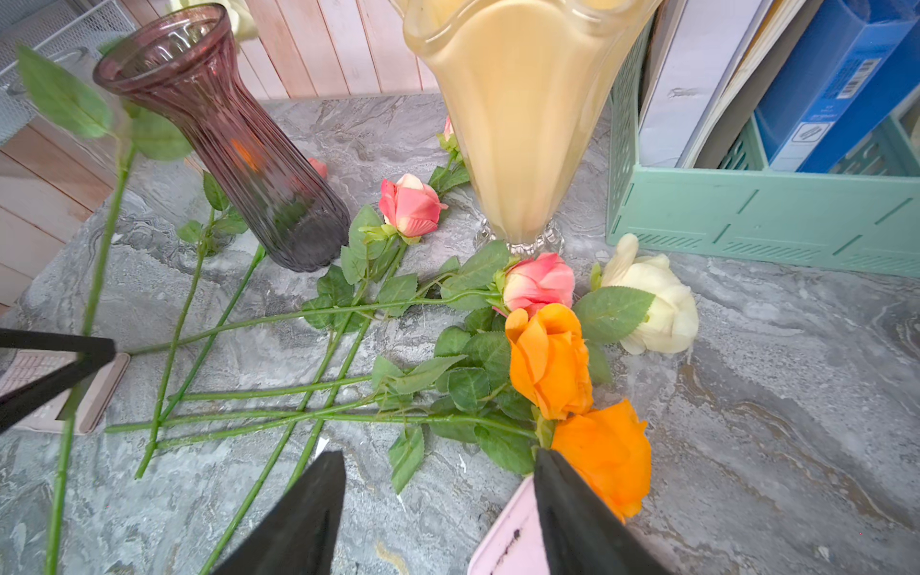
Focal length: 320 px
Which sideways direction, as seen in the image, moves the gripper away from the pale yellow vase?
left

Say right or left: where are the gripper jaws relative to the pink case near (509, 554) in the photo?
left

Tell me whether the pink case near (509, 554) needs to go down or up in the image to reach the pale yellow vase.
up

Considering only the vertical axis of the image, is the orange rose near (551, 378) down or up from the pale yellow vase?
down

